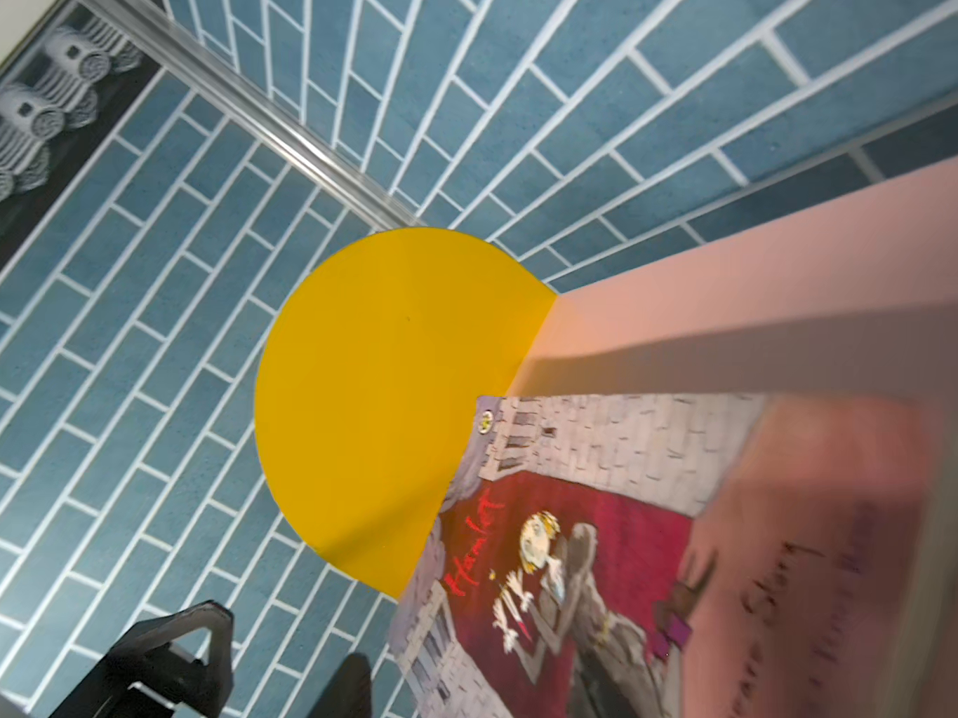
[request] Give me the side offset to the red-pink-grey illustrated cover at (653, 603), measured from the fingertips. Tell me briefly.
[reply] Something like 1.9 inches right.
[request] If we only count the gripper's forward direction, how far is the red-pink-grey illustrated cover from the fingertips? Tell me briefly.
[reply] Still 0.9 inches.
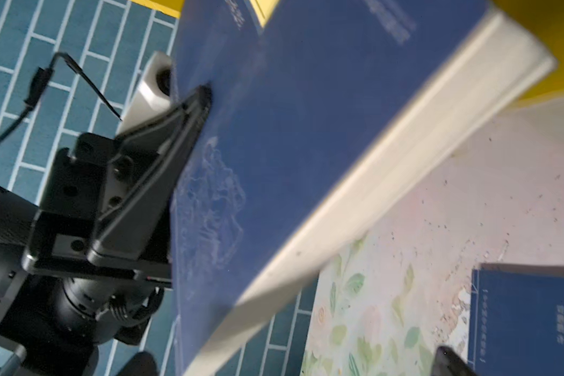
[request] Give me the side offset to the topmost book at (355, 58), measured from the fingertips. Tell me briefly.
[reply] Something like 0.6 inches right.
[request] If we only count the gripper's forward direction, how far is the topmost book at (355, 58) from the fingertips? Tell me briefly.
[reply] Still 0.6 inches.
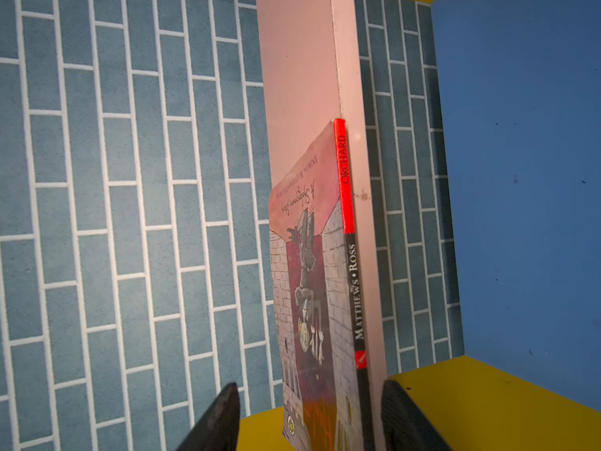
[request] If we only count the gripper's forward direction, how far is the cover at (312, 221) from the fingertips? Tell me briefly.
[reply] Still 2.5 inches.
